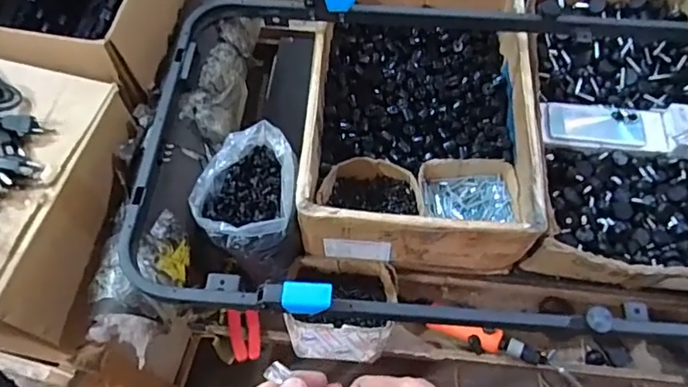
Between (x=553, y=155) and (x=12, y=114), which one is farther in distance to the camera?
(x=553, y=155)

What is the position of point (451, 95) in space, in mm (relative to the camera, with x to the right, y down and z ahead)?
(197, -180, 969)

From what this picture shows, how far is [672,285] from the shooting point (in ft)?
2.575

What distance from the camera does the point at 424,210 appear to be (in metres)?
0.862

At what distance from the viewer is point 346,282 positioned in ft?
2.843

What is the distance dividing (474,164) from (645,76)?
1.373 feet

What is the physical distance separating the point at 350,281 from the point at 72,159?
441 mm

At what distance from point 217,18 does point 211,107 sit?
16.3 centimetres

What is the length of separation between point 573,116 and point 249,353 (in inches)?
26.40

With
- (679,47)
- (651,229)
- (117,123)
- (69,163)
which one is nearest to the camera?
(69,163)

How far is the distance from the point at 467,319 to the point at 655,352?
1.360 ft

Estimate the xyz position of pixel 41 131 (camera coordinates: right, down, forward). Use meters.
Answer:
(-0.402, -0.083, 0.714)

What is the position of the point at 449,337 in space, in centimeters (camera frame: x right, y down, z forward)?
(16.9, 23.1, 85.7)

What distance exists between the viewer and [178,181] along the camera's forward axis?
0.748 meters

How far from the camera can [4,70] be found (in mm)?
755

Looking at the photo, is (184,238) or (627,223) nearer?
(184,238)

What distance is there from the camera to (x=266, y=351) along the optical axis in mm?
1450

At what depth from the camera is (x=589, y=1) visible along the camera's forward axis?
1053 mm

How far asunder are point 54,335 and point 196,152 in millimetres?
314

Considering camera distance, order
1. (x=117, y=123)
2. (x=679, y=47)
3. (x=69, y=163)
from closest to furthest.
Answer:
(x=69, y=163) < (x=117, y=123) < (x=679, y=47)

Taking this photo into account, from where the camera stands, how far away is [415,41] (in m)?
1.031

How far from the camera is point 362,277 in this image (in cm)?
86.1

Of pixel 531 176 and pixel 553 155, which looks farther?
pixel 553 155
